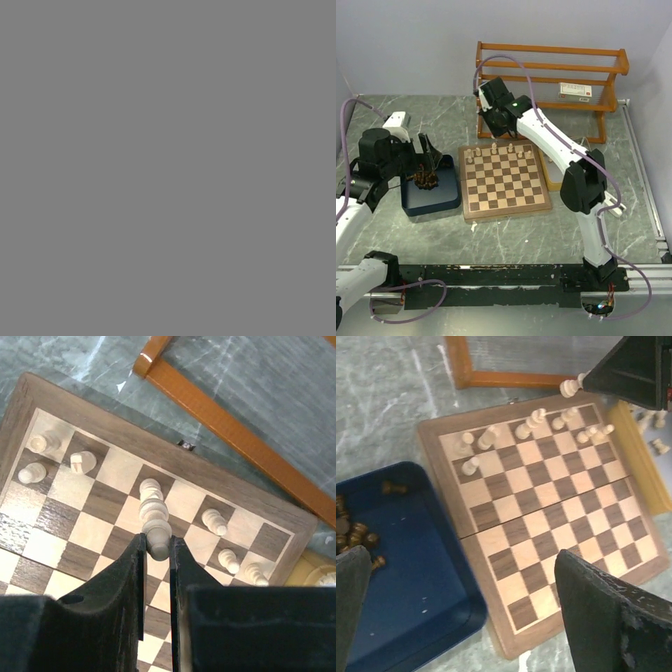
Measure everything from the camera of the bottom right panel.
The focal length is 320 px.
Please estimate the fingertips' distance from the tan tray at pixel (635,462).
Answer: 408 millimetres
